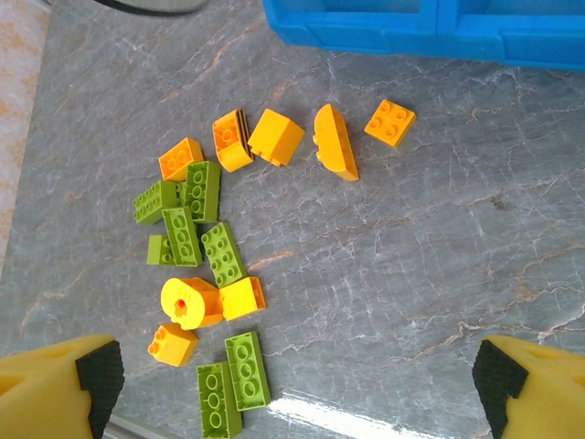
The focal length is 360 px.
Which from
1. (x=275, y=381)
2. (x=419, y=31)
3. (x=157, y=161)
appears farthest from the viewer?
(x=157, y=161)

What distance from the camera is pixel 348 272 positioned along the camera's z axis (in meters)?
0.305

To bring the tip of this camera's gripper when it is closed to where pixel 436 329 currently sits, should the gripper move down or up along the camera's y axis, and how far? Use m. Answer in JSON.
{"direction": "down", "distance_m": 0.049}

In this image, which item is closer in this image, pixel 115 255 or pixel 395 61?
pixel 395 61

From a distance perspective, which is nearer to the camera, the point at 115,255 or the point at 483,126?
the point at 483,126

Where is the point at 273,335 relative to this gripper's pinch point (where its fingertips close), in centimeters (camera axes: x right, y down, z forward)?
(-2.1, 7.5, 23.7)

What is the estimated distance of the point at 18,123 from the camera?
2.298ft

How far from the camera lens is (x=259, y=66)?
1.295 feet

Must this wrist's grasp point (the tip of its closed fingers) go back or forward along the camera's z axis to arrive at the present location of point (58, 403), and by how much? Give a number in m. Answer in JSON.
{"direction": "back", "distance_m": 0.023}

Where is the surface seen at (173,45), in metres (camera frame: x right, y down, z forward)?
(-0.166, -0.231, 0.478)

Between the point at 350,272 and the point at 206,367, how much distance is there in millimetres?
163

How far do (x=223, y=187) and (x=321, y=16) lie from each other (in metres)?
0.193

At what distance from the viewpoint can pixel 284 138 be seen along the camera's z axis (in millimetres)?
332

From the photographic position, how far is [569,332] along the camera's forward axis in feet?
0.742

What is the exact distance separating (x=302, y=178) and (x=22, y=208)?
0.547m

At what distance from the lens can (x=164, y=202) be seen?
0.389 m

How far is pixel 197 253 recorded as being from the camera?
37.7cm

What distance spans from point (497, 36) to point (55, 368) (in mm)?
278

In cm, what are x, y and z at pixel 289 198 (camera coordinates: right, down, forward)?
(-0.7, -1.8, 34.7)

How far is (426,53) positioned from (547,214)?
148 mm

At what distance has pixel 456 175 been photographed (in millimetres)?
276

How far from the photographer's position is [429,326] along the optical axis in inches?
10.51

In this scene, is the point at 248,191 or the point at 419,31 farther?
the point at 248,191

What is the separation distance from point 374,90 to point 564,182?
16.5 cm

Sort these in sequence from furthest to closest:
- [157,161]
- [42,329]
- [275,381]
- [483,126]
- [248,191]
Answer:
1. [42,329]
2. [157,161]
3. [248,191]
4. [275,381]
5. [483,126]

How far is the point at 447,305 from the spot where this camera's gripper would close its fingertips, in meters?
0.206

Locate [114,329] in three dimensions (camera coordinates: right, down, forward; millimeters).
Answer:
(-225, 140, 440)
